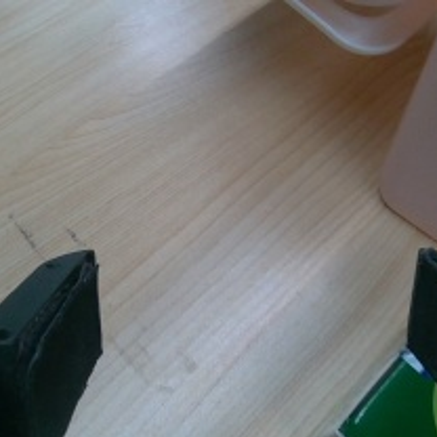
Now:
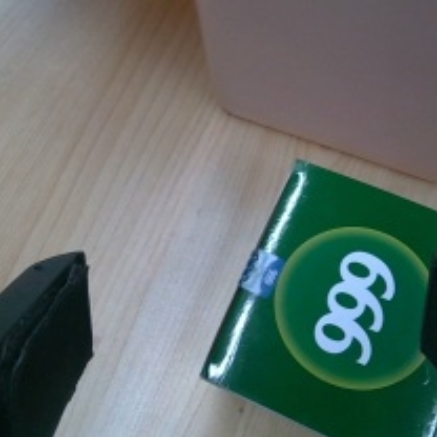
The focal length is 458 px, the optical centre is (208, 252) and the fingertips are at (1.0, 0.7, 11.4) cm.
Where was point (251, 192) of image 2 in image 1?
[386, 284]
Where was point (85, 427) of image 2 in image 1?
out of view
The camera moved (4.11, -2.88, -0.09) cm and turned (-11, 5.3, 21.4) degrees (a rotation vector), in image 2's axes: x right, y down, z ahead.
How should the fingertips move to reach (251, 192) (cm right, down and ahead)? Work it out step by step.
Same point in image 1: (386, 284)
Lens distortion: small
Without the rotation = (386, 284) rotated by (11, -5.3, -21.4) degrees = (326, 139)
Parallax in x = 326 - 251 = 75 px
Pixels from centre = 326 - 208 = 118 px
Depth = (focal length * move right - pixels from centre * move ahead) / parallax = (458 * 4.11 - 118 * (-0.09)) / 75 = (1882.38 - (-10.62)) / 75 = 1893 / 75 = 25.2 cm
Right of the camera = (x - centre x) * depth / focal length = (251 - 208) * 25.2 / 458 = 2.4 cm
Down from the camera = (y - centre y) * depth / focal length = (192 - 252) * 25.2 / 458 = -3.3 cm
Offset = (right, down, depth) - fingertips = (2.4, -3.3, 25.2) - (1.0, 0.7, 11.4) = (1.4, -4.0, 13.8) cm
If I closed now, would that point be between the fingertips? no
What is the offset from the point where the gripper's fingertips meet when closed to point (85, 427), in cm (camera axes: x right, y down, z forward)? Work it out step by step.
Same point in image 1: out of view, so can't triangulate
Depth ~ 22.3 cm
Right of the camera = (x - centre x) * depth / focal length = (85 - 208) * 22.3 / 458 = -6.0 cm
Down from the camera = (y - centre y) * depth / focal length = (427 - 252) * 22.3 / 458 = 8.5 cm
Offset = (right, down, depth) - fingertips = (-6.0, 8.5, 22.3) - (1.0, 0.7, 11.4) = (-7.0, 7.8, 10.9) cm
If I closed now, would that point be between the fingertips? no
